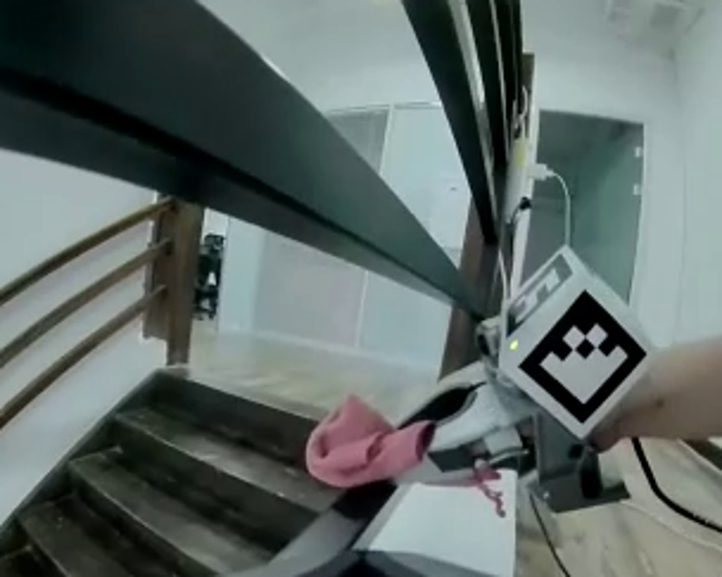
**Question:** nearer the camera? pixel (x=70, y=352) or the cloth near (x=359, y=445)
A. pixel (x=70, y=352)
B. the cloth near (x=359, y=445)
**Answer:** B.

